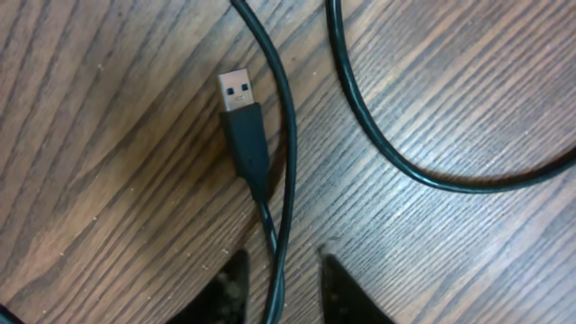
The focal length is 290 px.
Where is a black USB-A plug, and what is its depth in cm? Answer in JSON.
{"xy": [240, 116], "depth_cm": 10.4}
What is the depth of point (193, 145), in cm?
11.4
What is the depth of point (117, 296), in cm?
13.5
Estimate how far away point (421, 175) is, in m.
0.121
